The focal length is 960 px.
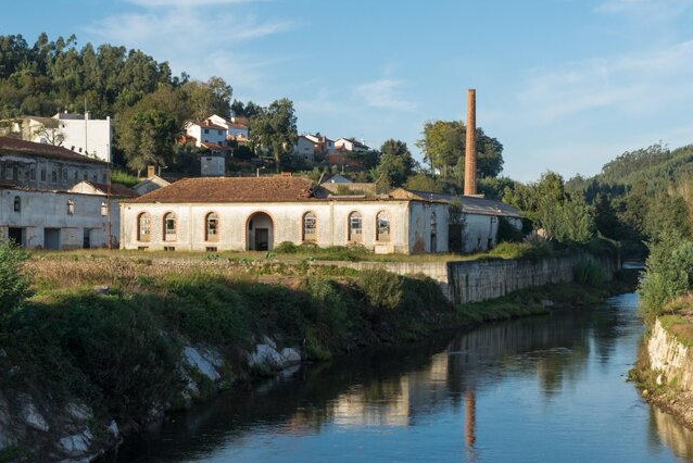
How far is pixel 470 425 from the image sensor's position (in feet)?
92.9

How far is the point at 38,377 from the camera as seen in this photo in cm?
2479

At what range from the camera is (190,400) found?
31239mm

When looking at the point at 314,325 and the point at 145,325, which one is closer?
the point at 145,325

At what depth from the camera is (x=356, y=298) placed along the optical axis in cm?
4893

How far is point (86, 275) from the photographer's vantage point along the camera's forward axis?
3770 cm

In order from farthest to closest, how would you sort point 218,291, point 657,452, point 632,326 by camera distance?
point 632,326, point 218,291, point 657,452

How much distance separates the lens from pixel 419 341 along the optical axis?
49.1 meters

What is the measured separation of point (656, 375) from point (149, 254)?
122 feet

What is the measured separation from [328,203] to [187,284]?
2582 centimetres

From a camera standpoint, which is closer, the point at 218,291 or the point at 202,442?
the point at 202,442

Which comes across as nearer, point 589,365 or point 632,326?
point 589,365

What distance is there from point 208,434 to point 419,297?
1100 inches

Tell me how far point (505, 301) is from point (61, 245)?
33.0 m

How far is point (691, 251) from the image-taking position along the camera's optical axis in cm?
4768

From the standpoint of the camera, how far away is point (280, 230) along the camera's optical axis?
65.1m

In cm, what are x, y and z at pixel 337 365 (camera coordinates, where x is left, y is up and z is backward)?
(39, -571, -4075)

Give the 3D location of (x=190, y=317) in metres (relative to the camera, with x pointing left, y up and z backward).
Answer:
(5.71, -3.18, -35.63)

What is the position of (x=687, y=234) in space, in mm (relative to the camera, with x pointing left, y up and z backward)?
(-28330, -211, -77981)

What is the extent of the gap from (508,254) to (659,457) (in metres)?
46.4

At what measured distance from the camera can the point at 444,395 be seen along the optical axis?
1312 inches

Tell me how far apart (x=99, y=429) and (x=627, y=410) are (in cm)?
1622

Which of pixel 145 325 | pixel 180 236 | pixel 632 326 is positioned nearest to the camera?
pixel 145 325
